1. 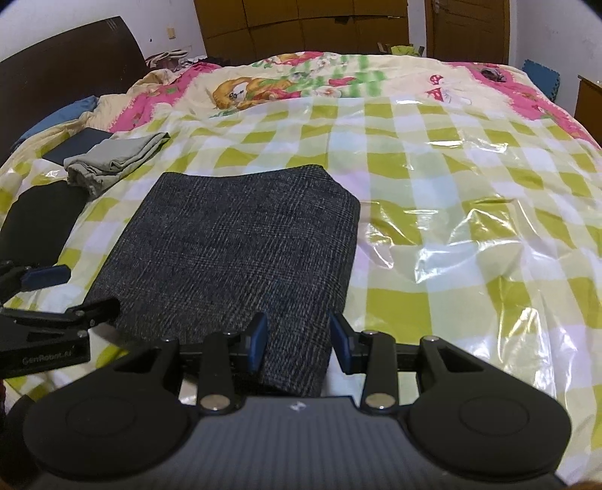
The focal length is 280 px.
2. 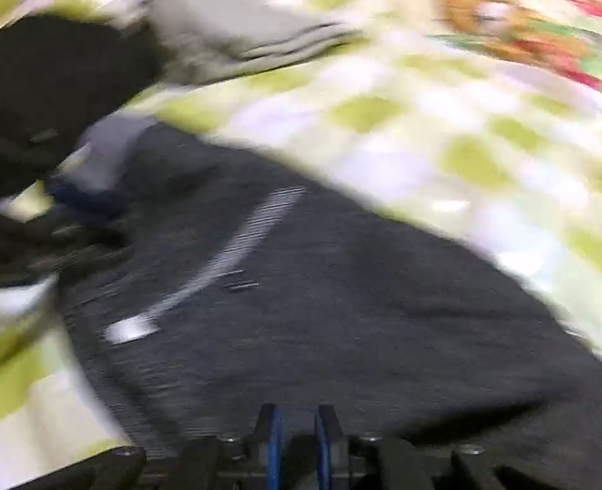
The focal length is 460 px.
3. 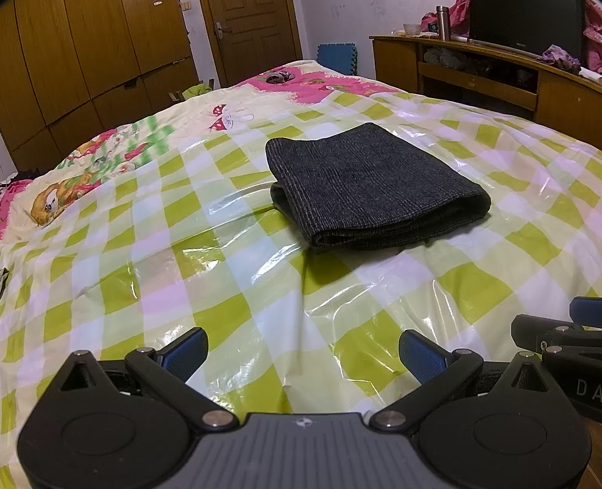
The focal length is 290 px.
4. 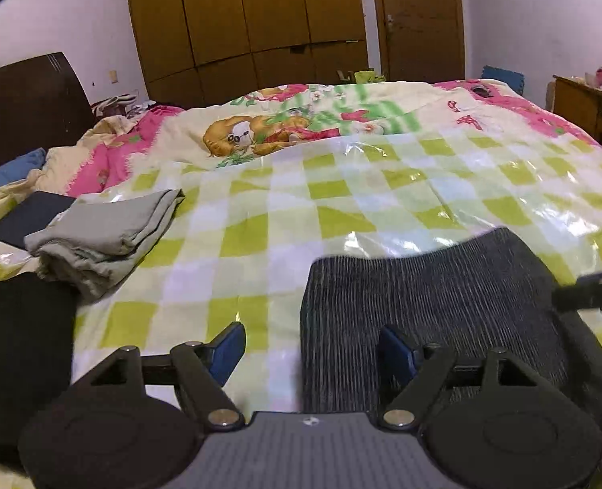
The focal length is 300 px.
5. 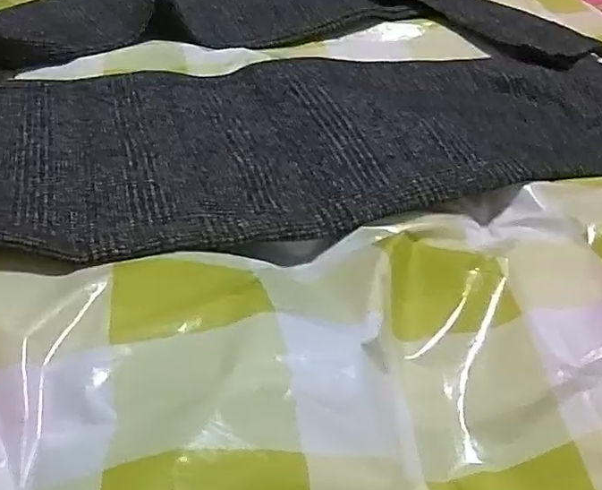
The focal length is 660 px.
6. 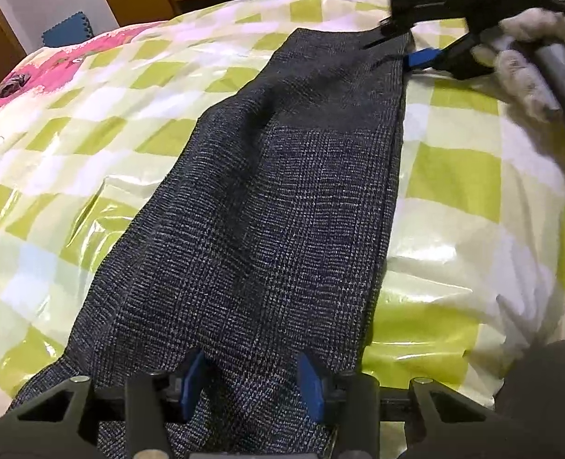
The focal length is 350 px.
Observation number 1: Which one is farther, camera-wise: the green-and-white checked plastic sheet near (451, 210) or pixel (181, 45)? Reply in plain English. Of the pair the green-and-white checked plastic sheet near (451, 210) and pixel (181, 45), the one farther out is pixel (181, 45).
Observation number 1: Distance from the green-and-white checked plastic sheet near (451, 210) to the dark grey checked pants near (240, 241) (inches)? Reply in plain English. Going straight from the dark grey checked pants near (240, 241) to the green-and-white checked plastic sheet near (451, 210) covers 8.6 inches.
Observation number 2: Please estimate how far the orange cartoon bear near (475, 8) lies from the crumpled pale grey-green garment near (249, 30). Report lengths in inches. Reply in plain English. The orange cartoon bear near (475, 8) and the crumpled pale grey-green garment near (249, 30) sit about 16.6 inches from each other.
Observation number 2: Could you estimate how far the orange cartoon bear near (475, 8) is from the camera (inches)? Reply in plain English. The estimated depth of the orange cartoon bear near (475, 8) from the camera is 25.0 inches.
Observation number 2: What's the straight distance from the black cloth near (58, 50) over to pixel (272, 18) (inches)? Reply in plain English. The black cloth near (58, 50) and pixel (272, 18) sit about 9.0 inches from each other.
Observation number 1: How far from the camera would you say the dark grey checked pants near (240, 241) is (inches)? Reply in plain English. Seen from the camera, the dark grey checked pants near (240, 241) lie at a depth of 8.9 inches.
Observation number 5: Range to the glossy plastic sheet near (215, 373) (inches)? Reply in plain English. The camera sees the glossy plastic sheet near (215, 373) at a depth of 7.6 inches.
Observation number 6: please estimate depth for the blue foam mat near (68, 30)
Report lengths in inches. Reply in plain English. The distance from the camera to the blue foam mat near (68, 30) is 69.0 inches.
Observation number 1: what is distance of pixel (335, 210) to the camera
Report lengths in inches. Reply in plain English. The camera depth at pixel (335, 210) is 9.7 inches.
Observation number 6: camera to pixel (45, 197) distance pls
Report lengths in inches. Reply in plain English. The z-distance from the camera to pixel (45, 197) is 10.3 inches.
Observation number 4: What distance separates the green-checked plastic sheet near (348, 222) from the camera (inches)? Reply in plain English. The green-checked plastic sheet near (348, 222) has a depth from the camera of 11.9 inches.
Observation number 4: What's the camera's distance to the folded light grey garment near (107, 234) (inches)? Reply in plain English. The distance between the camera and the folded light grey garment near (107, 234) comes out to 11.0 inches.
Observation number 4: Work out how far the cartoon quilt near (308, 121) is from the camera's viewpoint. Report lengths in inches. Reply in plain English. Looking through the camera, the cartoon quilt near (308, 121) is about 24.2 inches away.
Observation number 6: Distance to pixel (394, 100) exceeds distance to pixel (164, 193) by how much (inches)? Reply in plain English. The extra depth of pixel (394, 100) over pixel (164, 193) is 1.8 inches.
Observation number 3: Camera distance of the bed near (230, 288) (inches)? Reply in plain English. In camera coordinates, the bed near (230, 288) has a depth of 11.1 inches.
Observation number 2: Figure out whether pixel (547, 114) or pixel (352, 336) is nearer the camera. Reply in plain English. From the camera's viewpoint, the closer of pixel (352, 336) and pixel (547, 114) is pixel (352, 336).
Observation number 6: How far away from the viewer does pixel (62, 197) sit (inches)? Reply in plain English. Judging by eye, pixel (62, 197) is 9.8 inches from the camera.
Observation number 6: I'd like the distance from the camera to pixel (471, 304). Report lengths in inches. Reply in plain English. From the lens, pixel (471, 304) is about 5.3 inches away.
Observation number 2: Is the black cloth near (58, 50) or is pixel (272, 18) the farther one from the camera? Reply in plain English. Of the black cloth near (58, 50) and pixel (272, 18), the more distant from the viewpoint is pixel (272, 18).
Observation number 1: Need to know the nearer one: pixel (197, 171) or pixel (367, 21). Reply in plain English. Comparing how far pixel (197, 171) and pixel (367, 21) are from the camera, the nearer is pixel (197, 171).
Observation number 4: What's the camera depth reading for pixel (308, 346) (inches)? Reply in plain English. Looking through the camera, pixel (308, 346) is about 6.0 inches away.
